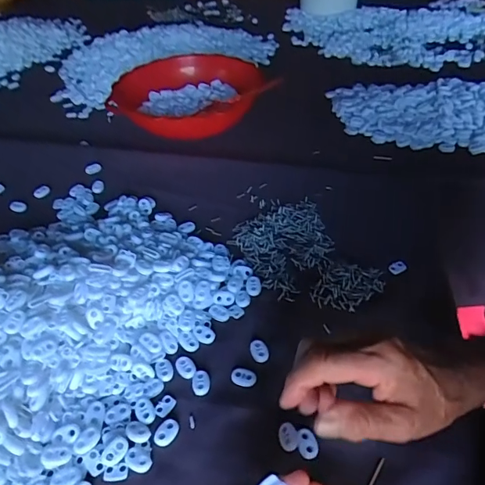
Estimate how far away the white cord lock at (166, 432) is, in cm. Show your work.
Endpoints: (175, 420), (157, 445)
Actual size ≈ 2.5 cm
Size in the image = √((175 − 157)² + (445 − 420)²) = 31 px
Focal length ≈ 450 px
Distance = focal length × actual size / size in the image = 450 × 2.5 / 31 = 36.3 cm
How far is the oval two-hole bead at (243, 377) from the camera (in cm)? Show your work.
Endpoints: (230, 377), (256, 377)
Actual size ≈ 2.3 cm
Size in the image = 256 − 230 = 26 px
Distance = focal length × actual size / size in the image = 450 × 2.3 / 26 = 39.8 cm
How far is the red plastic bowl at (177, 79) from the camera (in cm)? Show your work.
Endpoints: (114, 84), (278, 84)
Actual size ≈ 26.9 cm
Size in the image = 278 − 114 = 164 px
Distance = focal length × actual size / size in the image = 450 × 26.9 / 164 = 73.8 cm
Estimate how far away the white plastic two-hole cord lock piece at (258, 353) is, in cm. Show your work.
Endpoints: (259, 339), (259, 363)
Actual size ≈ 2.2 cm
Size in the image = 363 − 339 = 24 px
Distance = focal length × actual size / size in the image = 450 × 2.2 / 24 = 41.3 cm
